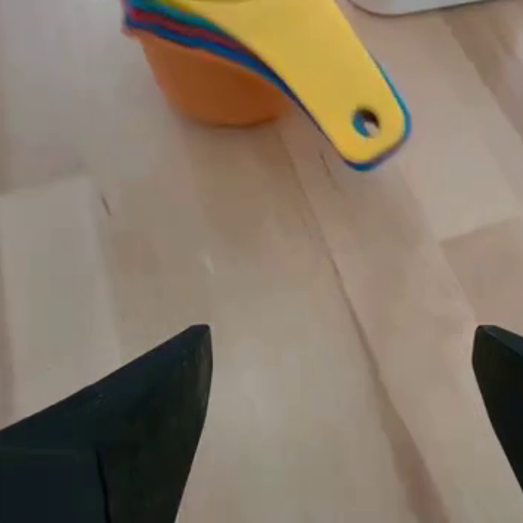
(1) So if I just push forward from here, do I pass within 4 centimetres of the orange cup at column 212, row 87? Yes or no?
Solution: no
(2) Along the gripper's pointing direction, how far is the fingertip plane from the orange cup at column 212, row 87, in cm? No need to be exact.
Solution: 12 centimetres
